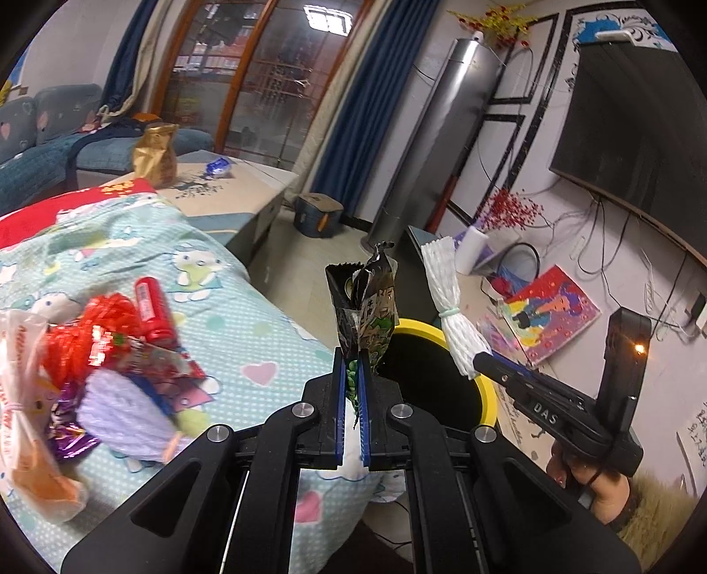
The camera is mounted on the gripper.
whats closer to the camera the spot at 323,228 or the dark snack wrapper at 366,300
The dark snack wrapper at 366,300, it seems.
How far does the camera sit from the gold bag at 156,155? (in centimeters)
Approximately 69.7 cm.
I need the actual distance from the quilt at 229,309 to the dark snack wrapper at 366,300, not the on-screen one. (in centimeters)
Roughly 23.8 cm in a straight line.
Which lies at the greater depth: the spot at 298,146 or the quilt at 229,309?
The spot at 298,146 is further away.
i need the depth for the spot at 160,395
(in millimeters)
Close to 165 mm.
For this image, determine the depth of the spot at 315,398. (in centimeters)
I'd say 8.4 cm.
